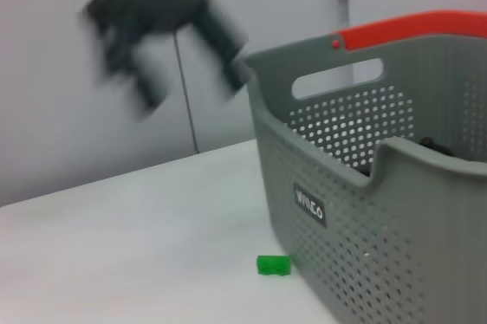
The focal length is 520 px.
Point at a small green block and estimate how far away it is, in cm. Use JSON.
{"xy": [269, 264], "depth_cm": 49.3}
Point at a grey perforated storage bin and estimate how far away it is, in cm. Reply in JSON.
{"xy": [395, 245], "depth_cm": 30.4}
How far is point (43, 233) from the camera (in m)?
0.66
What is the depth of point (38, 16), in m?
0.72
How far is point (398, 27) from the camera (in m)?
0.56
